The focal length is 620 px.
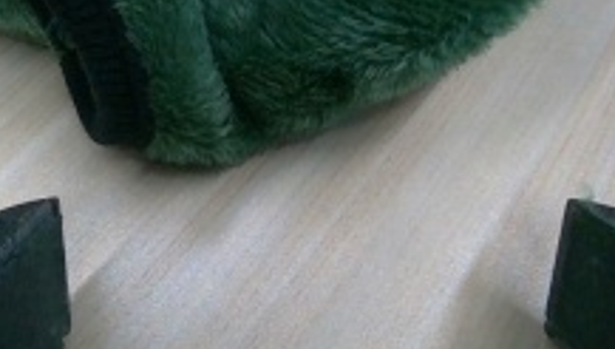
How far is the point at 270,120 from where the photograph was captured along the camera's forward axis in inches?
4.36

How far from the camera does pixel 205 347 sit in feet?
0.325

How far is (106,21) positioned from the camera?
0.082 metres

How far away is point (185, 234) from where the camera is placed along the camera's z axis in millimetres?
109

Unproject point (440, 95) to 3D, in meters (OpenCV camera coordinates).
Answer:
(0.027, -0.016, 0.128)

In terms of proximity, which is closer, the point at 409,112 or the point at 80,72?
the point at 80,72

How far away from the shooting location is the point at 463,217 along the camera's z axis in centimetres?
11.5

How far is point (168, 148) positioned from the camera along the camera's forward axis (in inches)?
4.19

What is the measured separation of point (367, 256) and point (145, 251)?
0.128 ft

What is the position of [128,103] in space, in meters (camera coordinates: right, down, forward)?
(-0.028, -0.011, 0.096)

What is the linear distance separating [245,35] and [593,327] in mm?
66

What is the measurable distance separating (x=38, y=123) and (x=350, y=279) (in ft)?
0.222

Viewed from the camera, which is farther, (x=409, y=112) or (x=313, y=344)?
(x=409, y=112)

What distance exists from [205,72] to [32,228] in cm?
3.7

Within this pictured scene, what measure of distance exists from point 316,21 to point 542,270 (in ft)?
0.192

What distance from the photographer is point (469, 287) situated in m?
0.108

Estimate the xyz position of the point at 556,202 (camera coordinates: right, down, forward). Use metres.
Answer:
(0.046, 0.005, 0.118)

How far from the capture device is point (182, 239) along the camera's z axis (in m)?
0.108

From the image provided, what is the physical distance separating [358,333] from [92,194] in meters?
0.054

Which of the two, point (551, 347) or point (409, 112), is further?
point (409, 112)

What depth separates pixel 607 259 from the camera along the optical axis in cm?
8.1
